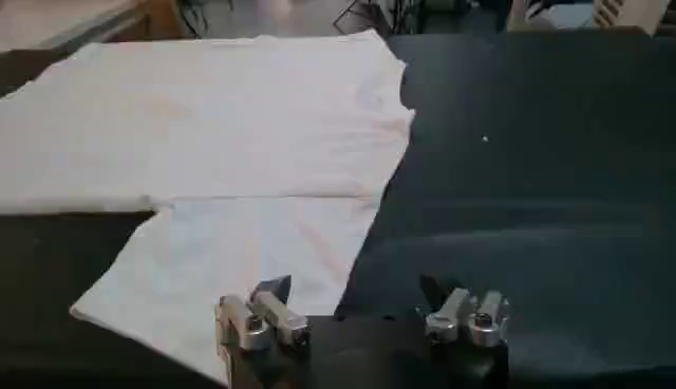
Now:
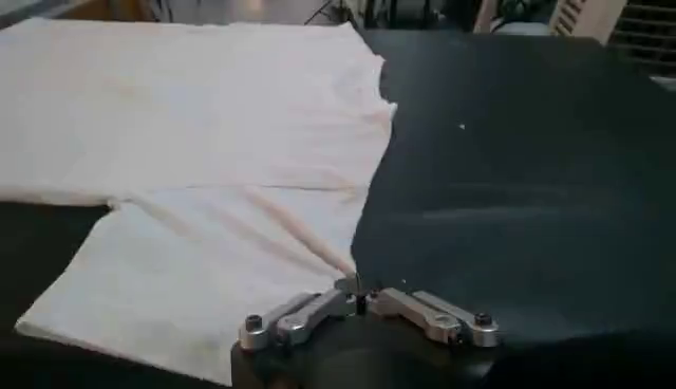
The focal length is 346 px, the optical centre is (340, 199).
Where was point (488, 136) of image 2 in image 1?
[510, 147]
